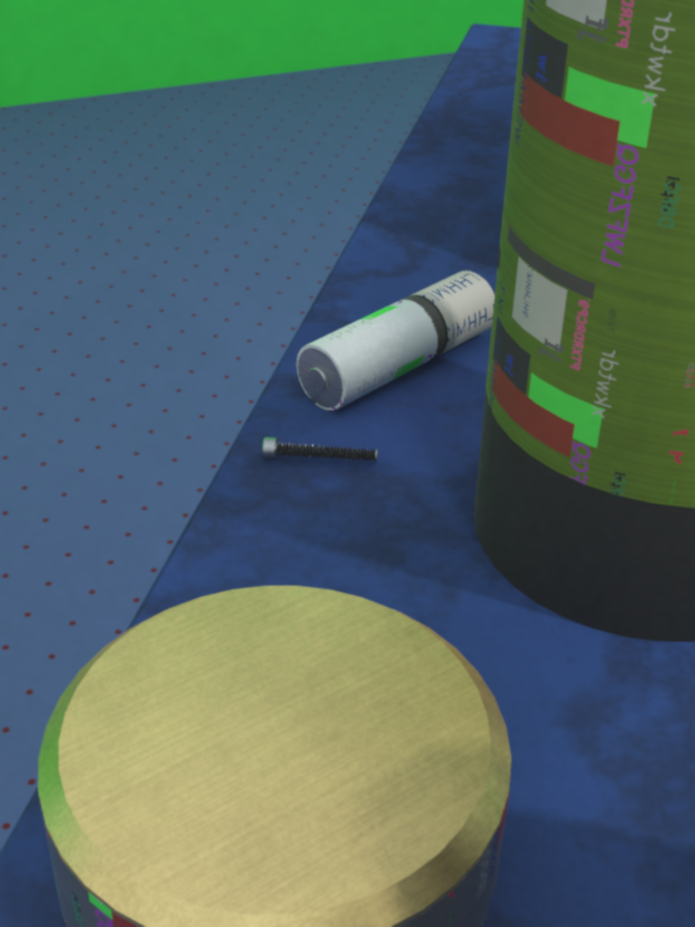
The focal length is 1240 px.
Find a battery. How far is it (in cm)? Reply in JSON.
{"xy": [395, 339], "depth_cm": 37.2}
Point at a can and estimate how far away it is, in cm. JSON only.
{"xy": [276, 770], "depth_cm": 21.5}
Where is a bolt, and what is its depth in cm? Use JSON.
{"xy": [312, 452], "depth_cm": 34.8}
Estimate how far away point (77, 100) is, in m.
2.756
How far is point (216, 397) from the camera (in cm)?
177.3
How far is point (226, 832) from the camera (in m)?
0.205
